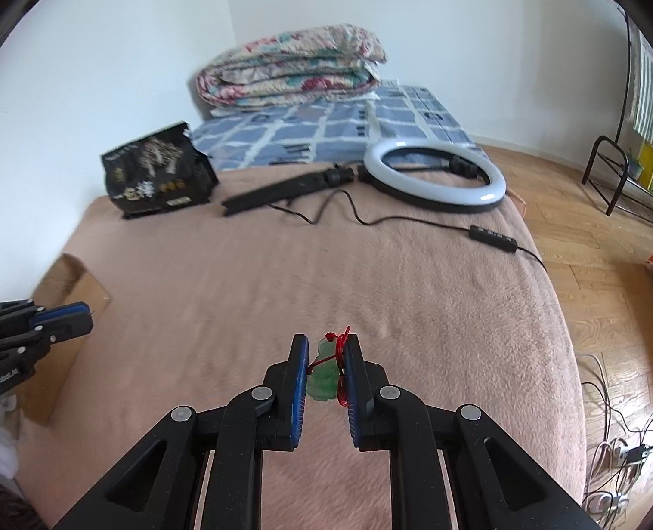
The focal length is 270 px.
pixel <403, 416> camera depth (cm): 6.3
sensor-to-pixel <330, 202> distance (cm): 37.8
straight-line distance pixel <330, 202> to pixel <490, 268> (cm): 23.5
pixel <386, 201> depth estimate (cm): 36.7
closer to camera (pixel <448, 195> vs pixel <490, 268>): pixel <490, 268>
pixel <143, 137> depth (cm): 33.7
camera depth of pixel <314, 313> (cm): 25.3
